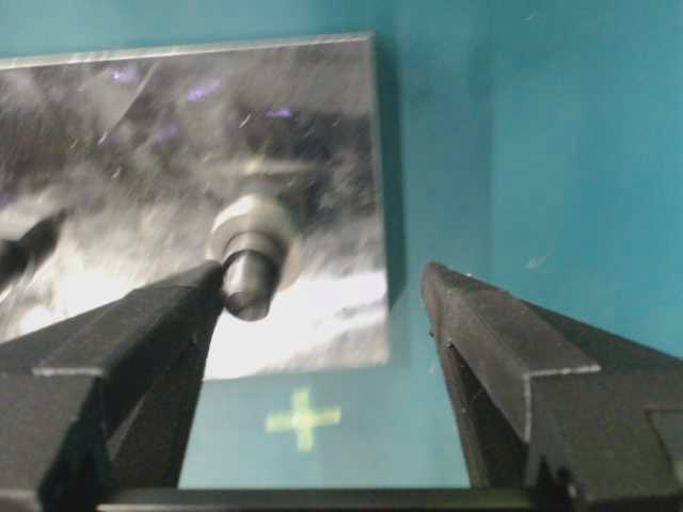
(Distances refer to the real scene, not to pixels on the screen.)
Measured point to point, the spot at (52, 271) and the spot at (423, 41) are 126 millimetres apart.
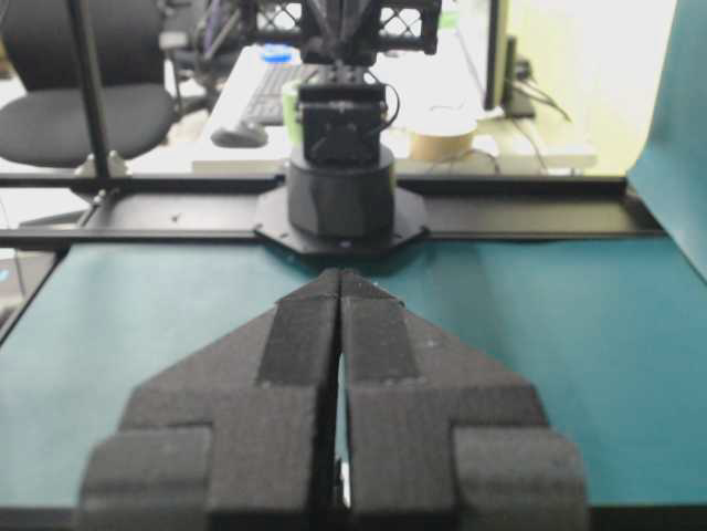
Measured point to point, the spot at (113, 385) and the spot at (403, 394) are 421 millimetres apart.
